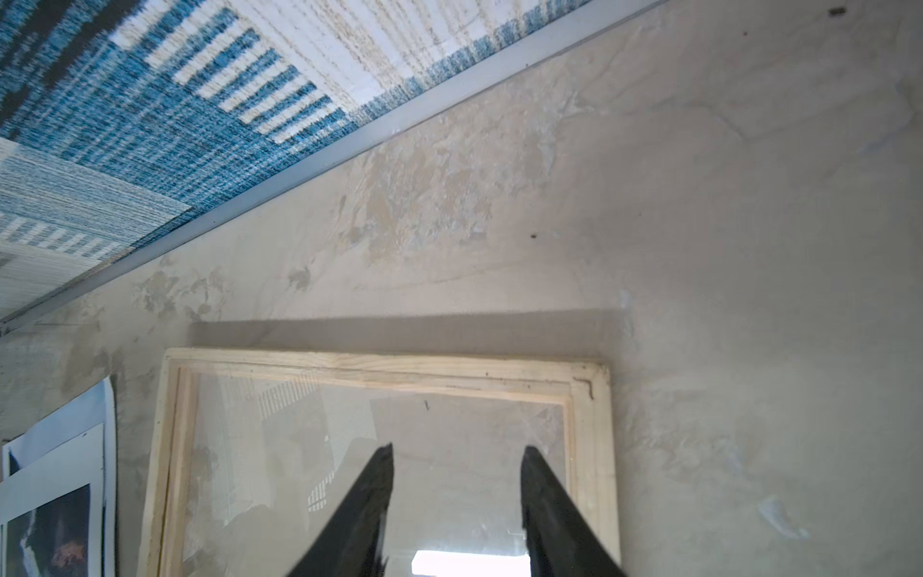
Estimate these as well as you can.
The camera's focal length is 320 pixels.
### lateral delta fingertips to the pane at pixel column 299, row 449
0.103m left, roughly.

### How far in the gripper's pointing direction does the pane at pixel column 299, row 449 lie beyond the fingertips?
0.087m more.

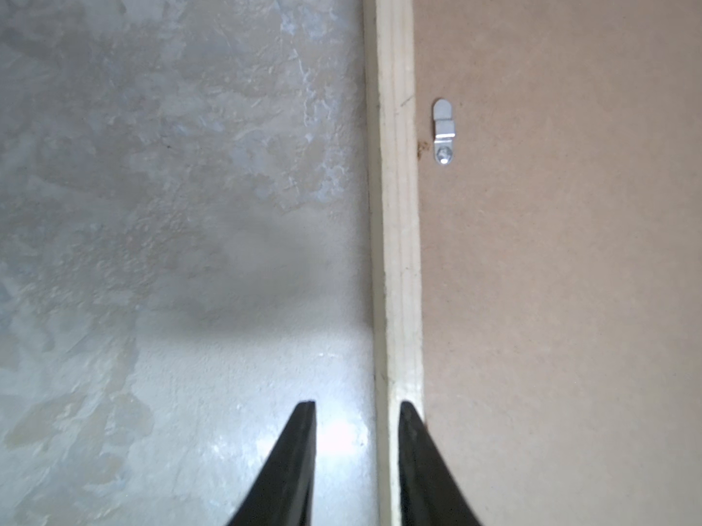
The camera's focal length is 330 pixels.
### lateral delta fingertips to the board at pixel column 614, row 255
0.123m right, roughly.

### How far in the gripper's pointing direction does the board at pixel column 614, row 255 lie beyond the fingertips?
0.069m more.

